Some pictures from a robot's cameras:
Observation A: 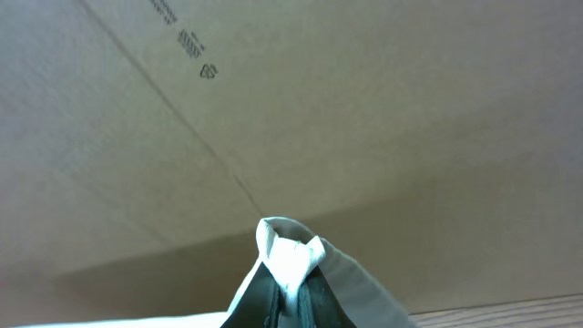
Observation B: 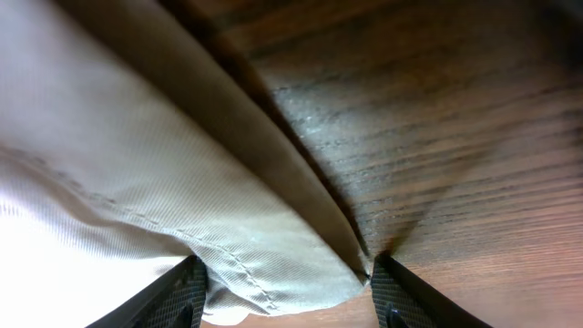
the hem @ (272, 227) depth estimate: 7 centimeters
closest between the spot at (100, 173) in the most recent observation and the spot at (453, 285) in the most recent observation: the spot at (100, 173) in the most recent observation
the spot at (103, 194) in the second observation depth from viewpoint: 7 centimeters
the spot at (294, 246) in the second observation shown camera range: 8 centimeters
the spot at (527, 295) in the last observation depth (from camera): 13 centimeters
